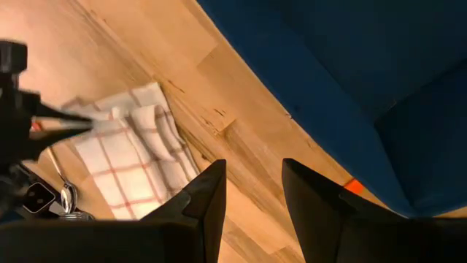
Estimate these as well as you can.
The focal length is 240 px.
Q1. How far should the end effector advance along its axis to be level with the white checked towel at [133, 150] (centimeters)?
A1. 21.5

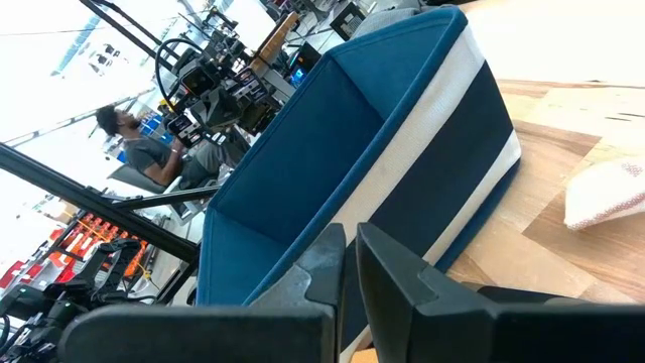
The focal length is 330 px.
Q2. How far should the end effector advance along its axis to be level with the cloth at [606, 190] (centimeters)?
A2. 8.3

